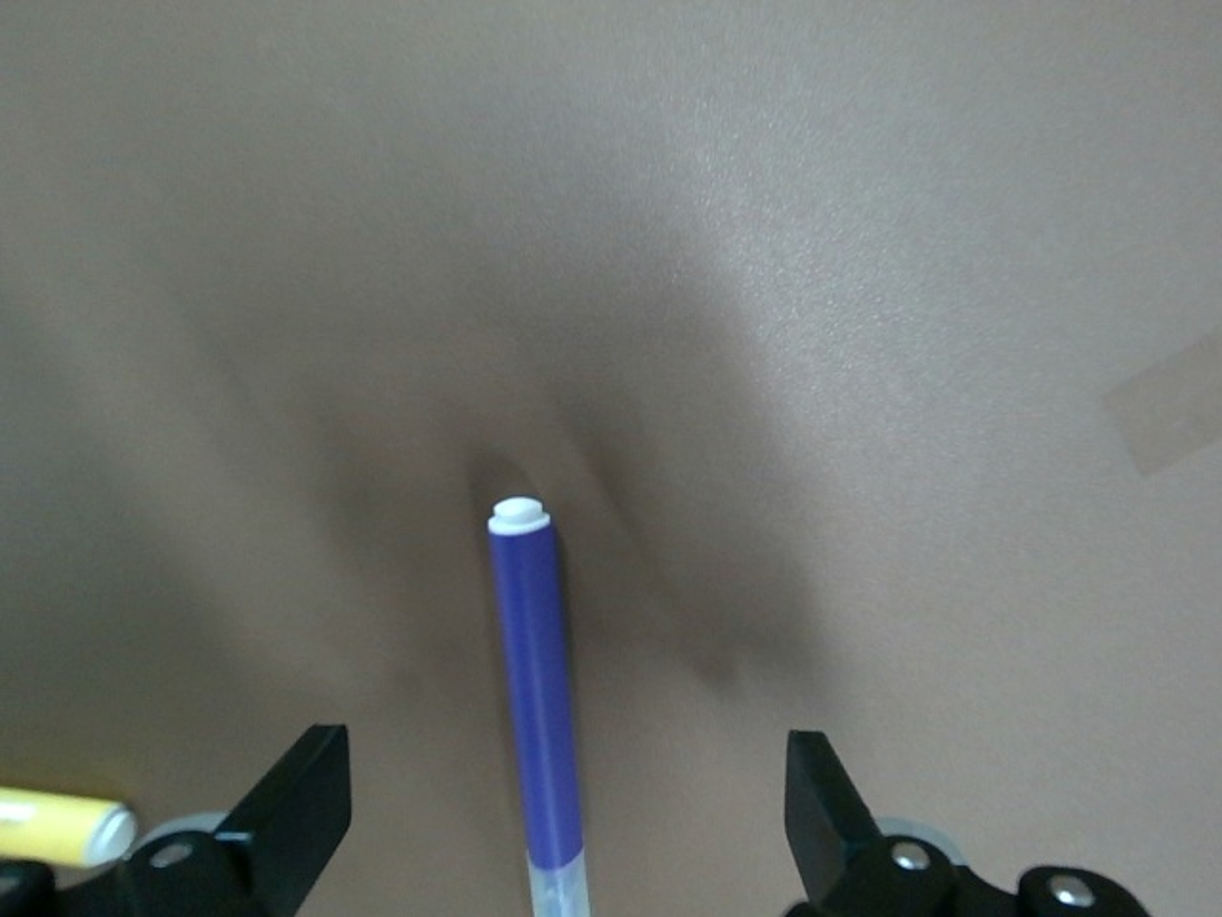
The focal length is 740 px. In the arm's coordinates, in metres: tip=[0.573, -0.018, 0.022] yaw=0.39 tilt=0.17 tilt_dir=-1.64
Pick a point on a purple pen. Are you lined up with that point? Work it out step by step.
Purple pen: pixel (533, 715)
Spot straight below the gripper: (586, 676)
Gap right in the picture ≈ -0.013 m
Gap up in the picture ≈ -0.006 m
Picture right, in the arm's axes = (cos(yaw), sin(yaw)) = (cos(0.39), sin(0.39)) = (0.925, 0.380)
Picture up, in the arm's axes = (-sin(yaw), cos(yaw)) = (-0.380, 0.925)
Move = gap right × picture right + gap up × picture up = -0.013 × (0.925, 0.380) + (-0.006) × (-0.380, 0.925) = (-0.010, -0.010) m
New position = tip + move = (0.573, -0.018) + (-0.010, -0.010) = (0.563, -0.028) m
Length of the move = √((-0.010)² + (-0.010)²) = 0.014 m
Lined up (within 0.02 m)? 0.014 < 0.02, so yes
